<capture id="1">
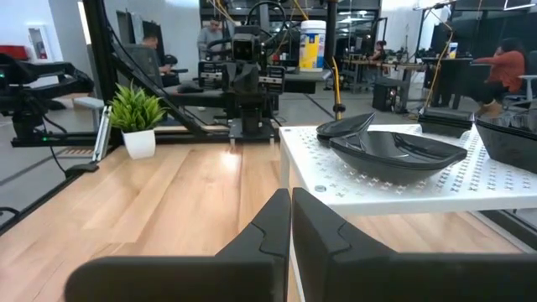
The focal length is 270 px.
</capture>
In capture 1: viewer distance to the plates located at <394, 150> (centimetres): 23
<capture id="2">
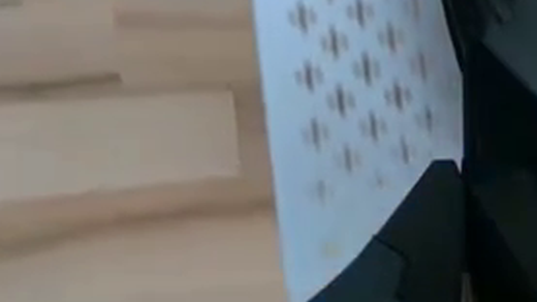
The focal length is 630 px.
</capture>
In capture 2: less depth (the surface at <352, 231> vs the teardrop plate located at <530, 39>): teardrop plate located at <530, 39>
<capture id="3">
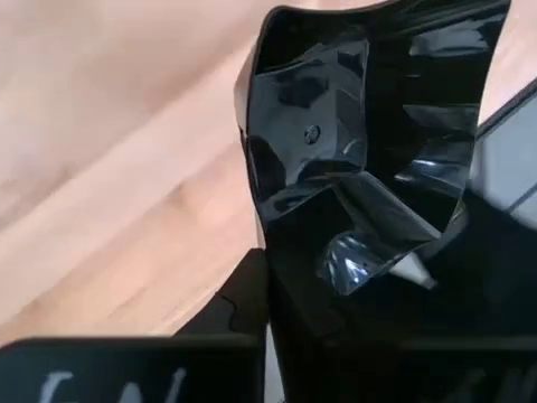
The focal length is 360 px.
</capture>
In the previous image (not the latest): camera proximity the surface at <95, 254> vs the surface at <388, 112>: surface at <388, 112>
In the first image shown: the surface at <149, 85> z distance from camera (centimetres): 68
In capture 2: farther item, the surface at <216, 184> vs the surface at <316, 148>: surface at <216, 184>
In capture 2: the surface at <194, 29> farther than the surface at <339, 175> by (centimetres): 14
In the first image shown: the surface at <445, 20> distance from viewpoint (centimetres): 448
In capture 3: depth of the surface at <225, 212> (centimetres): 26
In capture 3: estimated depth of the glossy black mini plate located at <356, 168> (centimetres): 14
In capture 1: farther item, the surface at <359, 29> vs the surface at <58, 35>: surface at <359, 29>
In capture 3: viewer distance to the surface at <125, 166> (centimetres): 21
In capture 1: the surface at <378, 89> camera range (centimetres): 513
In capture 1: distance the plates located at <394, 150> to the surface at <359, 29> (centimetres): 613
